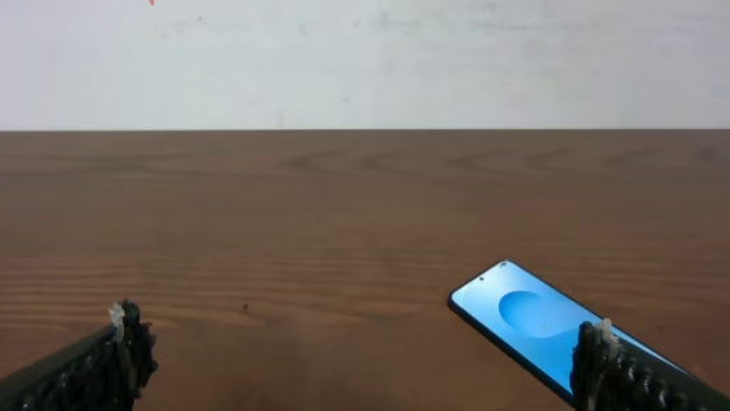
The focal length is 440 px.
> Is point 458,6 less than 220 millimetres from the camera? True or false?
False
> Which one is closer up, point 130,75 or point 187,380? Reply in plain English.
Looking at point 130,75 and point 187,380, what sits nearer the lens is point 187,380.
> From this vantage point, how far off is point 403,44? [millimetres] Reply in plain English.
As far as I can tell, point 403,44 is 557 millimetres from the camera.
> Is it point 519,374 or point 143,351 that's closer to the camera? Reply in plain English.
Comparing point 519,374 with point 143,351, the nearer to the camera is point 143,351.
